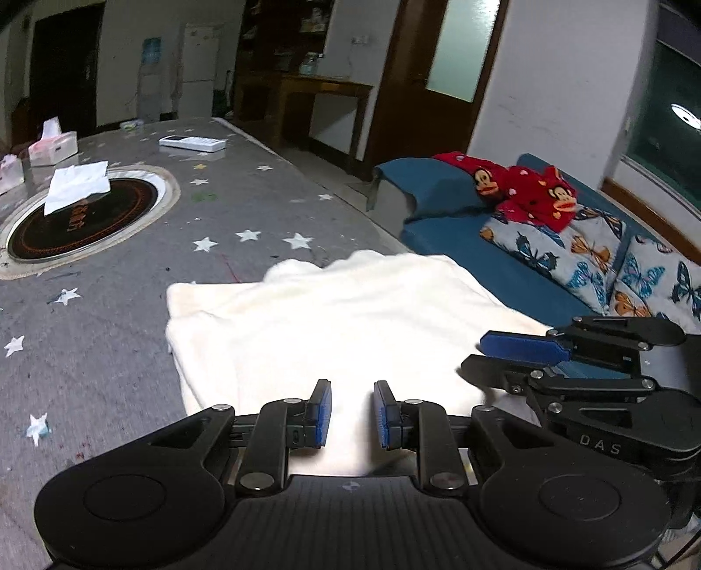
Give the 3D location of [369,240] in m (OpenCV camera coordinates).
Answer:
(0.019, -0.073, 0.346)

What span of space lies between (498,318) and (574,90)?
168.2 centimetres

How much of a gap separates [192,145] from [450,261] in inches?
20.36

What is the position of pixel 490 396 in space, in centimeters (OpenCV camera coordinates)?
(8.3, 5.3, 17.9)

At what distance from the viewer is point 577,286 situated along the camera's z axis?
101.3 cm

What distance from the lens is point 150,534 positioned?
0.121 feet

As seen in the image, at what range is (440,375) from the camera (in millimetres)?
181

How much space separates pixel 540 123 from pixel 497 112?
0.876 ft

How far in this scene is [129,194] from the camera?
0.352 metres

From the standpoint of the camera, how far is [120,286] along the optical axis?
0.723 feet

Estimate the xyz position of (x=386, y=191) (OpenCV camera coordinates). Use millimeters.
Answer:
(127, -435, 1161)

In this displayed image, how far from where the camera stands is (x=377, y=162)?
7.755 feet

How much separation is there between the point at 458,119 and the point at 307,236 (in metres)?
2.086

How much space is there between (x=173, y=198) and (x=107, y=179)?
187 mm

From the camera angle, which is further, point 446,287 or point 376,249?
point 376,249

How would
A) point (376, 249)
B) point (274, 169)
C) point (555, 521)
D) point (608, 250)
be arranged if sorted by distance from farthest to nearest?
point (608, 250)
point (274, 169)
point (376, 249)
point (555, 521)

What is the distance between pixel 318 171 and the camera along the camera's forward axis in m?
2.477

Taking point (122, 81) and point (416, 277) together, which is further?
point (122, 81)

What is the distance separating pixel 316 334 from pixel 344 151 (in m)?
2.685

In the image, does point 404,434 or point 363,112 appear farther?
point 363,112

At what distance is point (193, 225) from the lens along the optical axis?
309mm

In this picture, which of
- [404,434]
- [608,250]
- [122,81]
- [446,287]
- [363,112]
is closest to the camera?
[404,434]

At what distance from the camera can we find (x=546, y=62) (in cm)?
108.5
